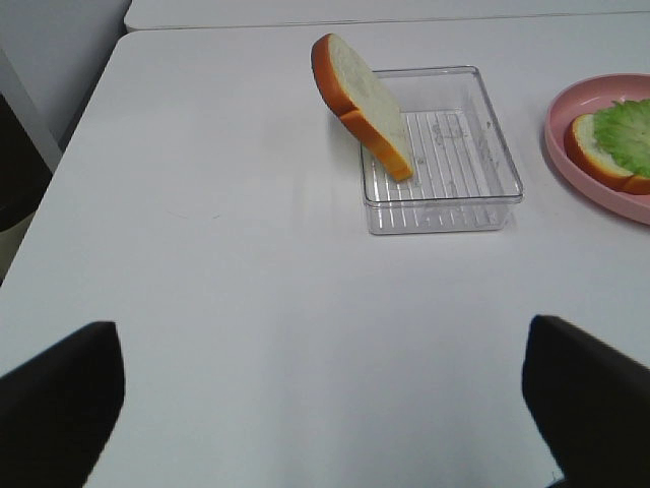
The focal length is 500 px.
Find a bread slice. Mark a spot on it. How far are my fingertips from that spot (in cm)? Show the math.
Where the fingertips would meet: pixel (322, 353), depth ≈ 12.1 cm
Bread slice: pixel (350, 88), depth ≈ 43.6 cm
Forward = object depth − fingertip depth = 43.6 − 12.1 = 31.5 cm
Right of the fingertips ≈ 2.4 cm
Down from the fingertips ≈ -14.7 cm
Distance = √(forward² + right² + down²) = √(31.5² + 2.4² + (-14.7)²) = 34.8 cm
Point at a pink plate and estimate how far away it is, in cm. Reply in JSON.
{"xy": [594, 94], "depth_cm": 55.0}
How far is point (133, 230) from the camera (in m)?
0.468
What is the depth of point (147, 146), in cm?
54.4
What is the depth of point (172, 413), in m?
0.356
